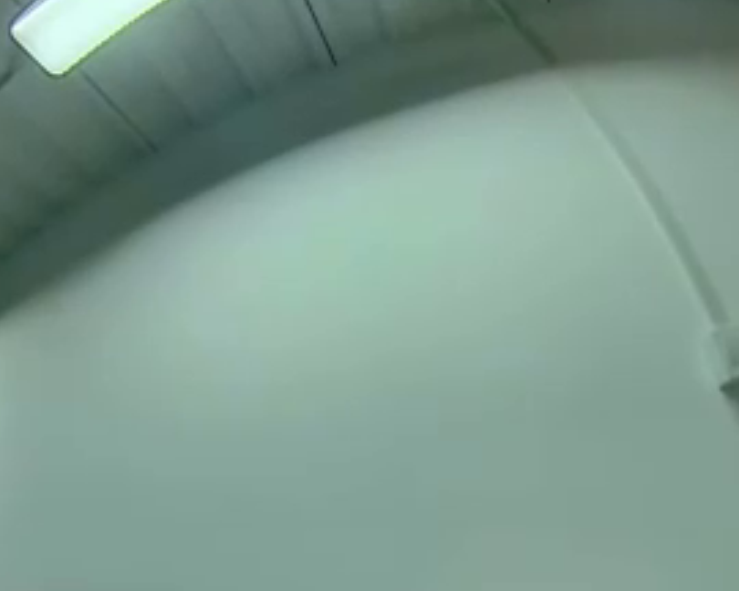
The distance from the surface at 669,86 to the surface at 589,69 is 8 inches.
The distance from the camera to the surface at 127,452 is 32 inches.
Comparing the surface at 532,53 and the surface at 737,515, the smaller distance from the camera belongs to the surface at 737,515.
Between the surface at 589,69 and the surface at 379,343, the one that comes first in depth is the surface at 379,343.
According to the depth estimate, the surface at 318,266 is 34 inches from the camera.
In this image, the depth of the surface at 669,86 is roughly 33 inches.
